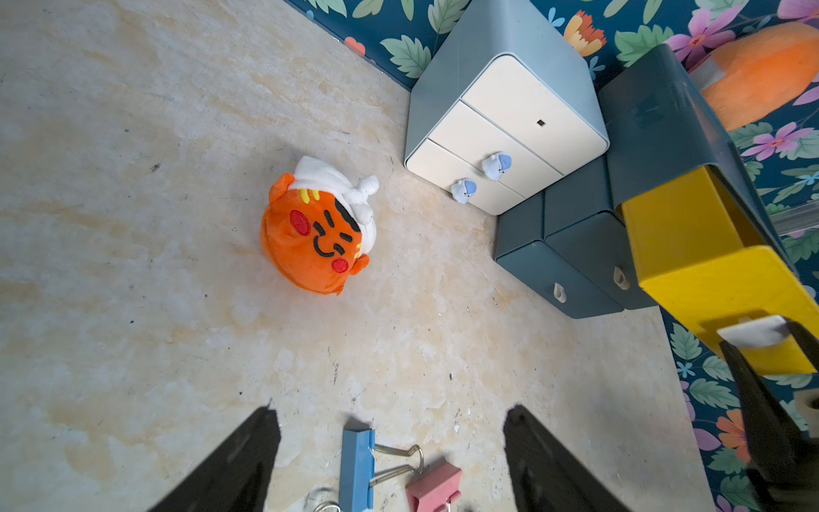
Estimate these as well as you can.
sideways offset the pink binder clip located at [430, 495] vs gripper 2.9 centimetres right.
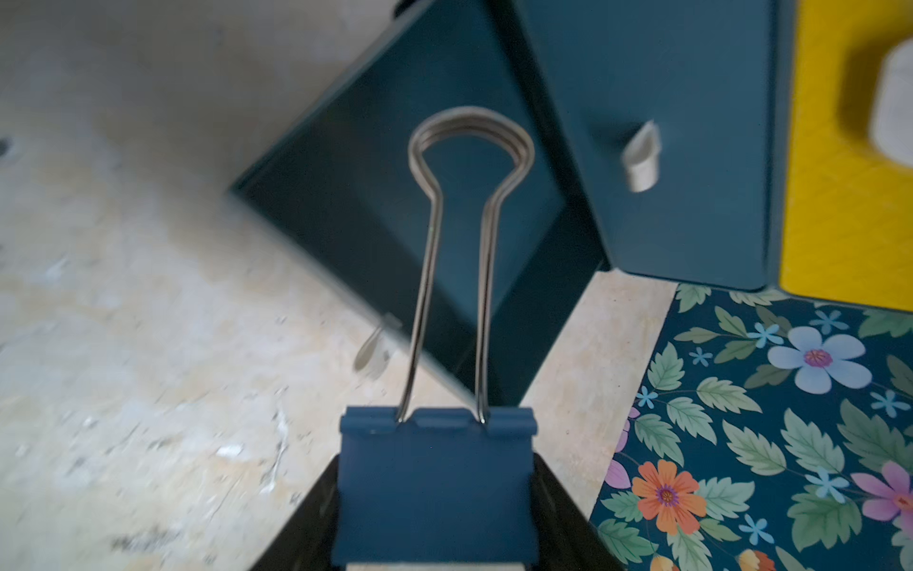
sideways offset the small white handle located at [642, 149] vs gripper 8.5 centimetres right.
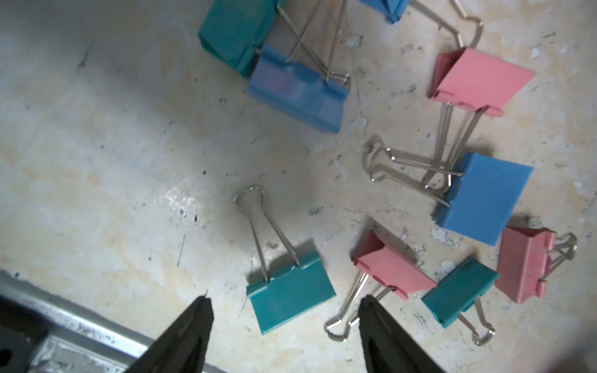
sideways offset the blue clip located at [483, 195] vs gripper 12.7 centimetres right.
